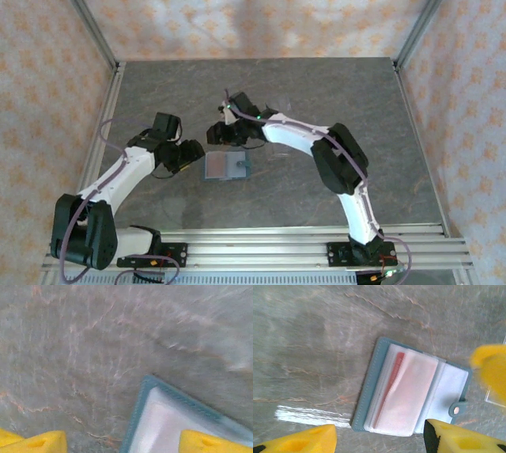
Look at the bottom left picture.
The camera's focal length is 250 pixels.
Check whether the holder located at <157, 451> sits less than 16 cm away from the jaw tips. Yep.
